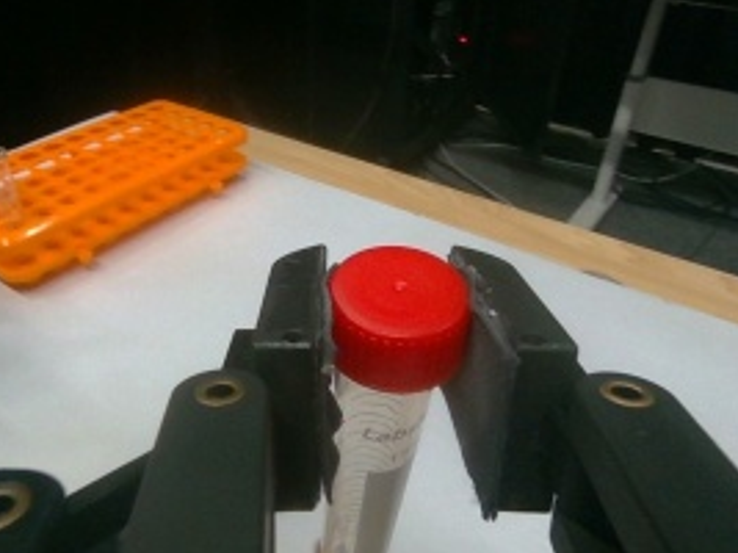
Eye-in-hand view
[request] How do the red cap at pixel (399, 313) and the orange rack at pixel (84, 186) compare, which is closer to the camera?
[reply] red cap
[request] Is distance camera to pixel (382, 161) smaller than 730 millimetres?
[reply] nope
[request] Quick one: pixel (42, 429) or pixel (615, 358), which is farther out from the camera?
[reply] pixel (615, 358)
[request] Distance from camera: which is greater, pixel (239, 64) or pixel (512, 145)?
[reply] pixel (512, 145)
